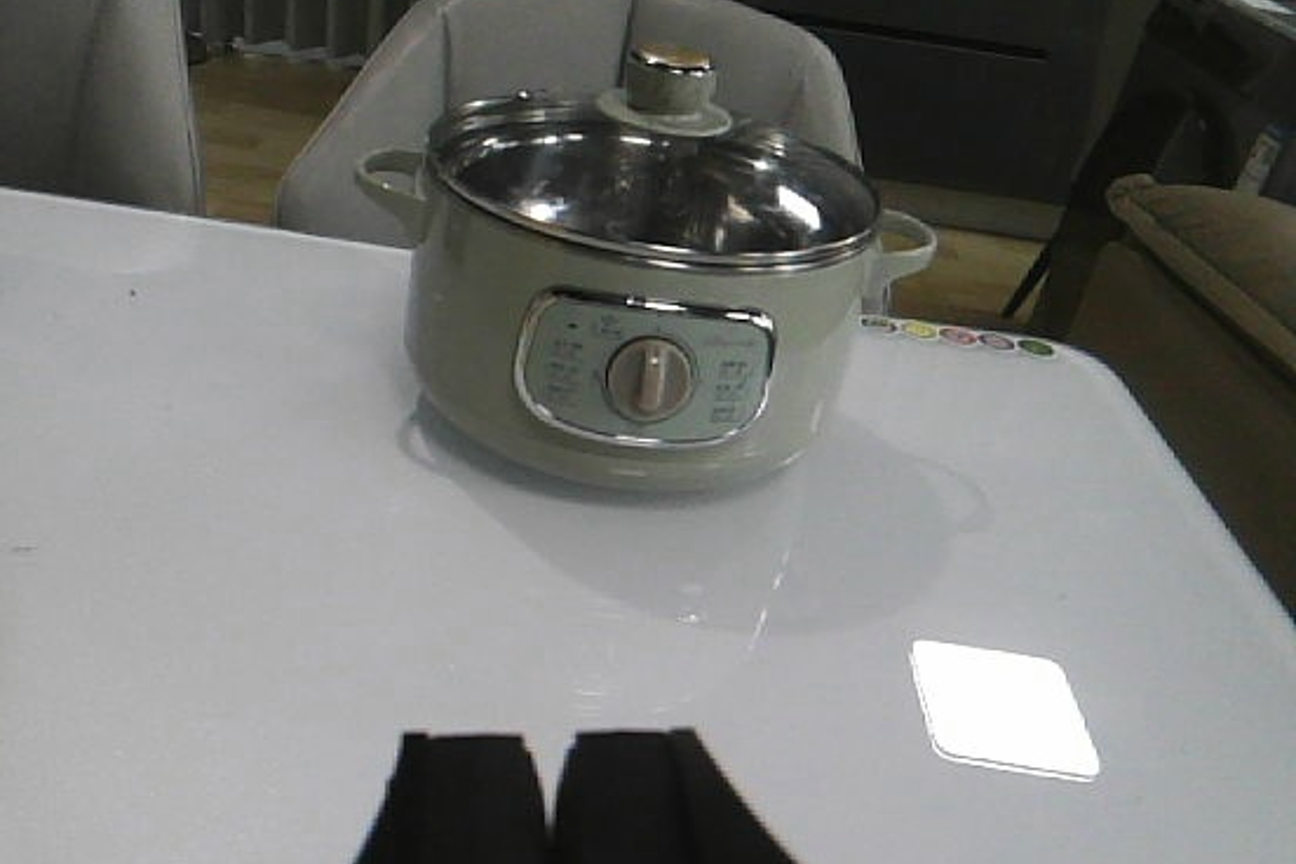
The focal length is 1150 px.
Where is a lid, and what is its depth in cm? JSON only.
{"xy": [792, 214], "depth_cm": 57.9}
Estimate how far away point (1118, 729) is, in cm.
50.6
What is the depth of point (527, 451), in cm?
57.4
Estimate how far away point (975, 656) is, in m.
0.535
